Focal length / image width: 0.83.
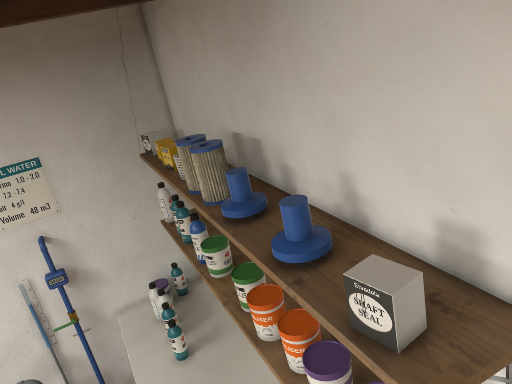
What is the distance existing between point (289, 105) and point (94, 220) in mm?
1559

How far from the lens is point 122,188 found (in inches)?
89.99

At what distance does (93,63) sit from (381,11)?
1741 millimetres

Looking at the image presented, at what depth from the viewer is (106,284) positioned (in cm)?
237.6

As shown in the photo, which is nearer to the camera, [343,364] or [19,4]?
[343,364]

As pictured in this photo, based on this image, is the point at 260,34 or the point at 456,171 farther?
the point at 260,34

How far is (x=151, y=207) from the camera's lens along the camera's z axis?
2379 mm

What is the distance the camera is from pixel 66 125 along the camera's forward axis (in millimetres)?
2096

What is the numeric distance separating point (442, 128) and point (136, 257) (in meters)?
2.055

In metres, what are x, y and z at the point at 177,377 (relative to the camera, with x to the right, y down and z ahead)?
(-0.343, 0.811, 1.864)

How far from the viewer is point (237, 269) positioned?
1.413m

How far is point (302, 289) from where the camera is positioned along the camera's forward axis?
31.44 inches

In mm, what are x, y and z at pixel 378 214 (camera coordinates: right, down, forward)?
(255, 47, 889)

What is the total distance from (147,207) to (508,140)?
2.038m

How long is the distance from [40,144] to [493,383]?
2050mm

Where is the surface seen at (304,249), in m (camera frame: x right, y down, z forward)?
(0.098, 0.116, 0.859)

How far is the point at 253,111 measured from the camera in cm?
129.5

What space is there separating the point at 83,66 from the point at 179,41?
62.0 cm

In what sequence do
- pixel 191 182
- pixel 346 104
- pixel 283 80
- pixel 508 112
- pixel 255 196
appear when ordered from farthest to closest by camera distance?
pixel 191 182 → pixel 255 196 → pixel 283 80 → pixel 346 104 → pixel 508 112

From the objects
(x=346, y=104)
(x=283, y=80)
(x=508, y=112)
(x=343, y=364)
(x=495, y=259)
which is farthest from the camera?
(x=283, y=80)

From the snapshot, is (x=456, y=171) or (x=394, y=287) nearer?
(x=394, y=287)

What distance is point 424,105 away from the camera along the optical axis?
67.8 cm

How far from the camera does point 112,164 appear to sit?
2234 millimetres
